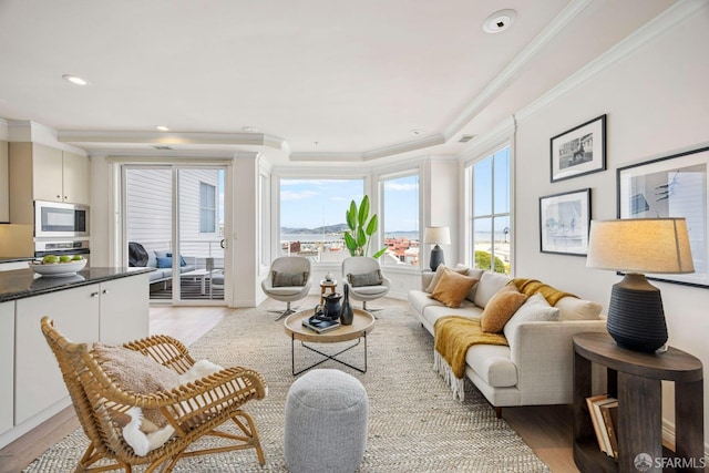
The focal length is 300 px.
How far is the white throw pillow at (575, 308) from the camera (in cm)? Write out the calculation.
Edges: (556, 307), (602, 307)
Actual size ≈ 29.9 cm
Size in the image = 602 - 556 = 46 px
Distance from the camera = focal length * actual size / size in the image = 300 * 29.9 / 46 = 195.0 cm
